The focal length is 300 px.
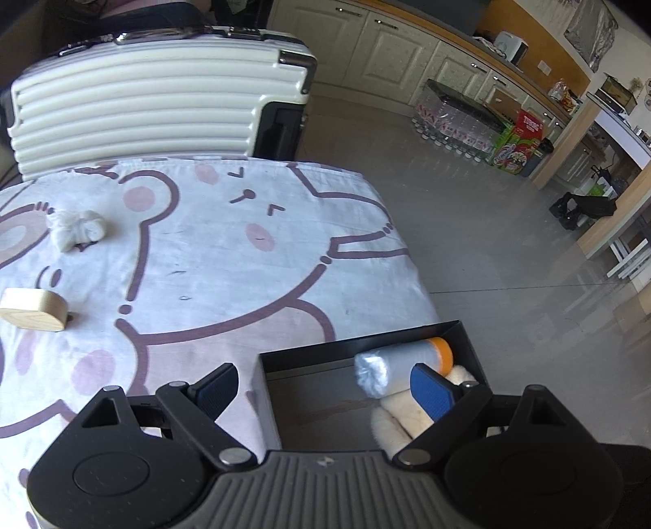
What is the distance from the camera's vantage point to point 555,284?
885 mm

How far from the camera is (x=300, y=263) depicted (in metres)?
0.345

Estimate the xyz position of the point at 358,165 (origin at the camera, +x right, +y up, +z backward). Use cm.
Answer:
(9.9, 39.3, -84.3)

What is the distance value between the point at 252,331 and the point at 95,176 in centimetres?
33.1

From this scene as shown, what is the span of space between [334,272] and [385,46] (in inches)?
46.35

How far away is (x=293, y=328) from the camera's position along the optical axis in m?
0.298

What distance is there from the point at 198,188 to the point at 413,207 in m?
0.617

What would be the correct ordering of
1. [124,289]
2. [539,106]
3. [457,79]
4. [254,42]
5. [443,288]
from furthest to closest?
1. [539,106]
2. [457,79]
3. [443,288]
4. [254,42]
5. [124,289]

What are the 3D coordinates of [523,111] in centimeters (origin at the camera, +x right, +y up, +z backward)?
(96.5, 90.5, -103.1)

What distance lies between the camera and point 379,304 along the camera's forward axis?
1.135 ft

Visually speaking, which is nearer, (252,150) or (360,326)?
(360,326)

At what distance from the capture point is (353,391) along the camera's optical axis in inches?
10.96

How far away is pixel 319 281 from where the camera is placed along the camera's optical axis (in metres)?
0.338

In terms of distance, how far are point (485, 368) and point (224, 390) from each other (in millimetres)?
605

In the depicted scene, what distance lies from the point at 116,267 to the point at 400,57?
1.330m

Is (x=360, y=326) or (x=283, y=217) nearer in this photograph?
(x=360, y=326)

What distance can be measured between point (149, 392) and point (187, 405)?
0.604ft

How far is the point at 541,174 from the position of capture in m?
1.389

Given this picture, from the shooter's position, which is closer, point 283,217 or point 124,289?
point 124,289

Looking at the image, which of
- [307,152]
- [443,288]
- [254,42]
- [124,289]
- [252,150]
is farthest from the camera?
[307,152]

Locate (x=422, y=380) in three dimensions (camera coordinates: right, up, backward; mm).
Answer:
(43, -37, -127)

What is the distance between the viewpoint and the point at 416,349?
0.263 meters

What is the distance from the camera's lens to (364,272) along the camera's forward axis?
14.43 inches
